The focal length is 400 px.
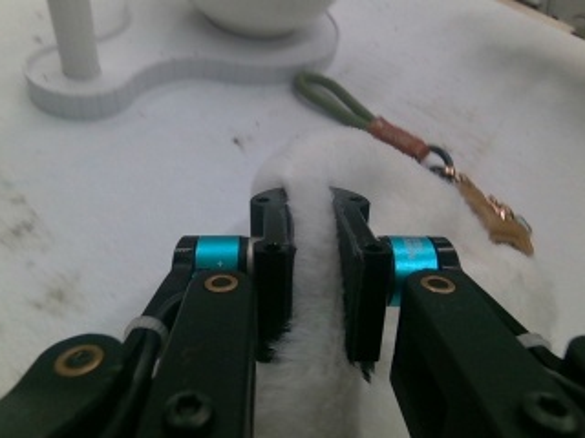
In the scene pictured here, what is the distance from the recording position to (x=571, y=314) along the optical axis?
20.7 centimetres

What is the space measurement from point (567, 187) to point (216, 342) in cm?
30.7

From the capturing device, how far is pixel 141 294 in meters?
0.154

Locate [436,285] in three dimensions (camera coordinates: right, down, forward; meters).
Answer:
(0.028, 0.013, 0.078)

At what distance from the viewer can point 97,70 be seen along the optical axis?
21.7 cm

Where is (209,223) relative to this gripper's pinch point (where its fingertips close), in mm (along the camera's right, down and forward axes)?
(-43, -4, 73)

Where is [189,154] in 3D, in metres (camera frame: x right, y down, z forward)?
(-0.056, -0.035, 0.213)

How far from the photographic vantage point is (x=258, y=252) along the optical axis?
8.7 centimetres

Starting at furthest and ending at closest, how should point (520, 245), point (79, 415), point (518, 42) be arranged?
point (518, 42) → point (520, 245) → point (79, 415)

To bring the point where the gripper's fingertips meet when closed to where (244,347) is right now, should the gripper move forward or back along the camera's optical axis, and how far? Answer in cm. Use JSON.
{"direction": "back", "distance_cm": 5.4}

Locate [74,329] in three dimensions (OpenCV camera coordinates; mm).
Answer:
(-79, 40, 139)

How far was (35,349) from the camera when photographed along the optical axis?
0.430 ft

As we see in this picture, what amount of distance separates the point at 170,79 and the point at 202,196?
101mm

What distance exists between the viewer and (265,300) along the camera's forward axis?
8.8 cm

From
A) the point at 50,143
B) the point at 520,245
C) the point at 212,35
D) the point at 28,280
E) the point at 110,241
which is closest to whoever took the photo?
the point at 28,280

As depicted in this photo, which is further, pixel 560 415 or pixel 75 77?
pixel 75 77

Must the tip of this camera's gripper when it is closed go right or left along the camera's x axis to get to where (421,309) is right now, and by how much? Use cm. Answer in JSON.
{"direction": "right", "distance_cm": 1.8}

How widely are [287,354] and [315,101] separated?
0.212 metres

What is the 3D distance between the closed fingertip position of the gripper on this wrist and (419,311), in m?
0.047

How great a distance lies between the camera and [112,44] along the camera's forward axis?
0.241 m

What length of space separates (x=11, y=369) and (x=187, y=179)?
11.0 cm

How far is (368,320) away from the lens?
0.087 m

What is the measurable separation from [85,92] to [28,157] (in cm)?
4.7

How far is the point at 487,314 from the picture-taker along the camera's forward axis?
68mm

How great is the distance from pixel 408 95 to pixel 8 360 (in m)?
0.305

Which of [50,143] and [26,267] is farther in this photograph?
[50,143]

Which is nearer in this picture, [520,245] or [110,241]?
[110,241]
